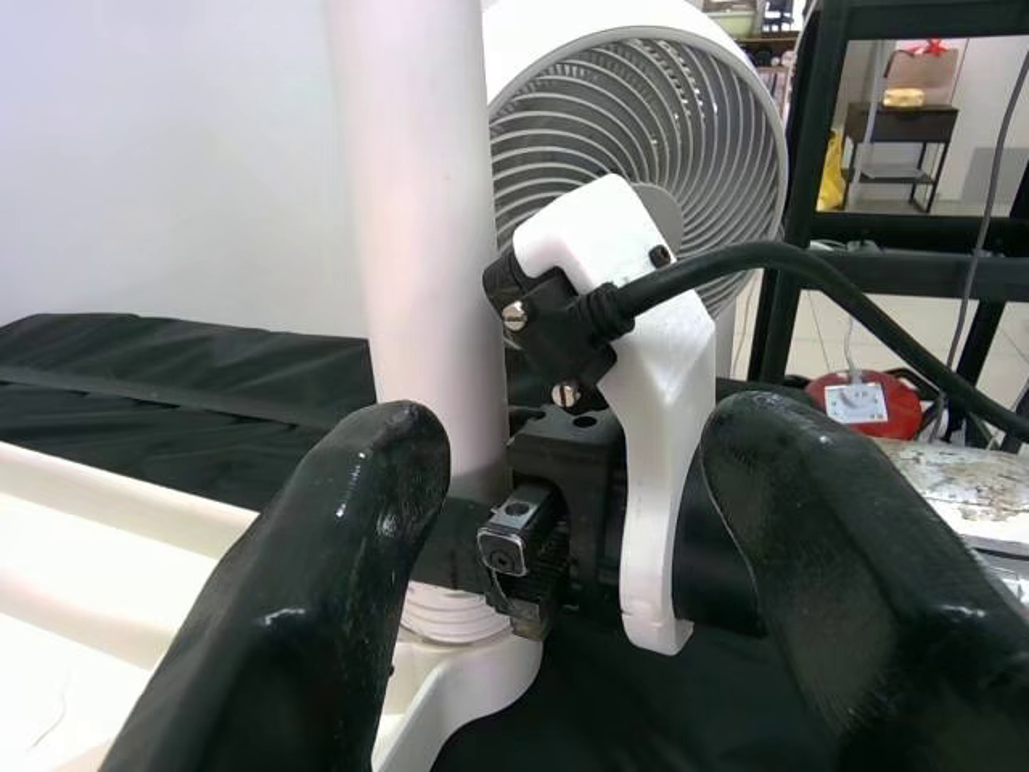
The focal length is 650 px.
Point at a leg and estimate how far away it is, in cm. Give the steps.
Pixel: (418, 208)
Edge pixels: (357, 240), (492, 231)
Size in the image = sqrt((492 - 357)^2 + (240 - 231)^2) = 135 px
Real size ≈ 3.5 cm
Distance = focal length * real size / size in the image = 650 * 3.5 / 135 = 16.9 cm
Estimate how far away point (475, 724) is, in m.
0.200
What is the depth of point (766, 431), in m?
0.085
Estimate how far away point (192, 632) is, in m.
0.060
